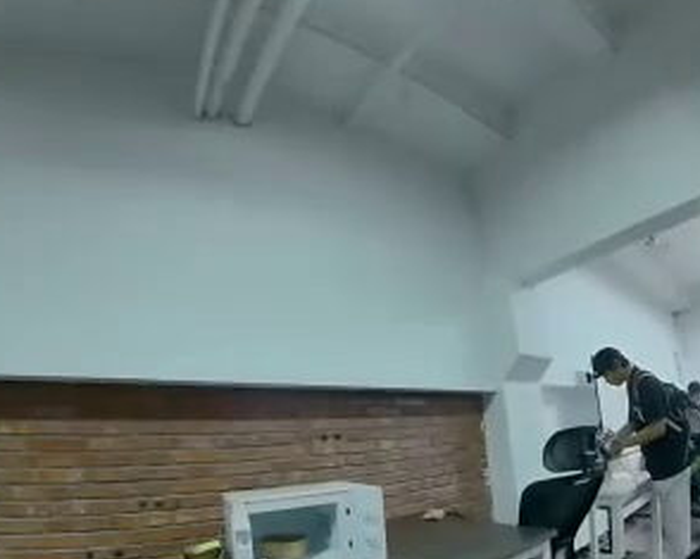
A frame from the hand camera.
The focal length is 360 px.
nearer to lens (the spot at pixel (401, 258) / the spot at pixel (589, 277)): The spot at pixel (401, 258).
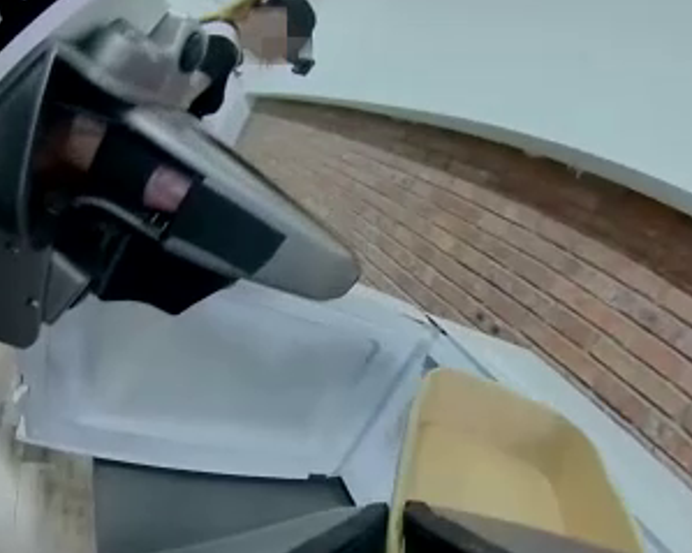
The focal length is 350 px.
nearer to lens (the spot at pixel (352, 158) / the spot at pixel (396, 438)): The spot at pixel (396, 438).
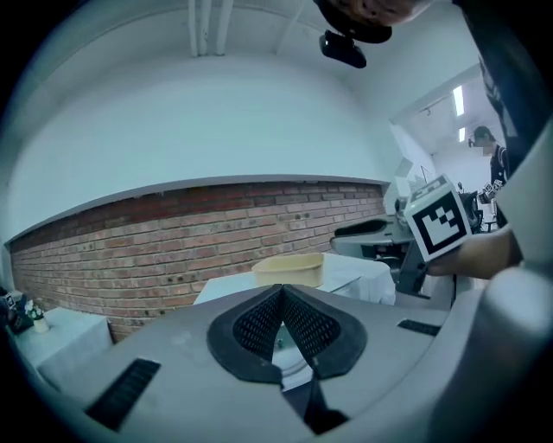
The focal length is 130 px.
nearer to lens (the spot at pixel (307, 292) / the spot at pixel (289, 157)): The spot at pixel (307, 292).
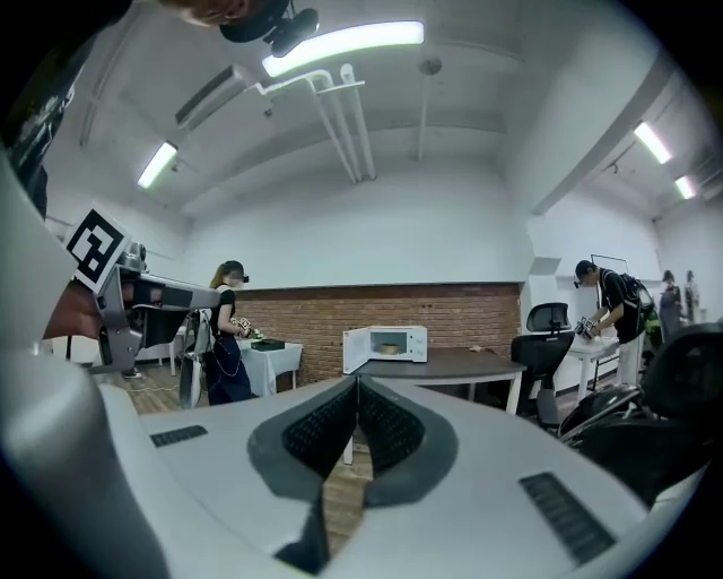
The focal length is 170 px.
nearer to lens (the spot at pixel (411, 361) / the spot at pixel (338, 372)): The spot at pixel (411, 361).
